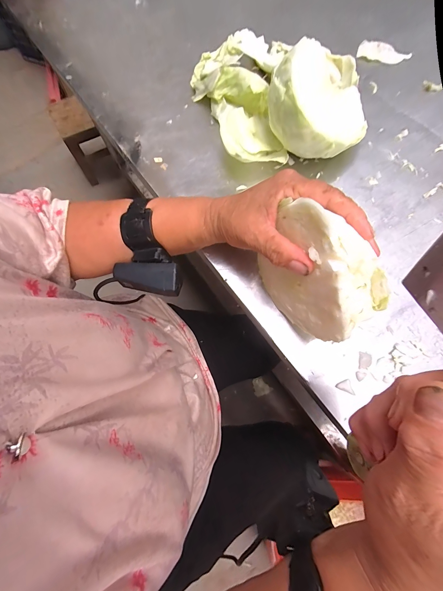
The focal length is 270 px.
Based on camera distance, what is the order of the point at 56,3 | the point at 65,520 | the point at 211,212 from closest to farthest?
1. the point at 65,520
2. the point at 211,212
3. the point at 56,3

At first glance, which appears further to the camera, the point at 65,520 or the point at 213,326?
the point at 213,326

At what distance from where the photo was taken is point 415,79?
0.408 meters

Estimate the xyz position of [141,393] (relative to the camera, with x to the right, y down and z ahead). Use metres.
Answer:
(-0.089, 0.108, 0.297)

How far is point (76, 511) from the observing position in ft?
0.590

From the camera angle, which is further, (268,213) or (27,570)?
(268,213)

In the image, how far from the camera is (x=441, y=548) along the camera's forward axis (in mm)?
113

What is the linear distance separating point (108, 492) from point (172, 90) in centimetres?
49.1

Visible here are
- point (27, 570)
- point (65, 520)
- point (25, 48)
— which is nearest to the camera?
point (27, 570)

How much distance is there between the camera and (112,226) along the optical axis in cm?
27.7

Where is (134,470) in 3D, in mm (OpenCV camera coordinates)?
(-73, 147, 225)

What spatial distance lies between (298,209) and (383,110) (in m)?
0.329

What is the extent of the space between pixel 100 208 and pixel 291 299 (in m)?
0.217

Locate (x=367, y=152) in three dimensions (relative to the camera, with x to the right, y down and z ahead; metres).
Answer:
(0.198, -0.194, 0.366)

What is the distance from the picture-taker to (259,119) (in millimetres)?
357

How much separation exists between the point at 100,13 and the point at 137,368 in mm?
577

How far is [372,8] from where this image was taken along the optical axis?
0.467 metres

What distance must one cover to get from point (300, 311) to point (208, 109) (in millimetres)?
322

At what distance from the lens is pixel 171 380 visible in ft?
1.139

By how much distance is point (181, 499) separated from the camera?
26.7 cm

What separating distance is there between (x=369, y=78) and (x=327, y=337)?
1.416 ft

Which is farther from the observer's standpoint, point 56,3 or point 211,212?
point 56,3

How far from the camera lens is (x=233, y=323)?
59.5 centimetres
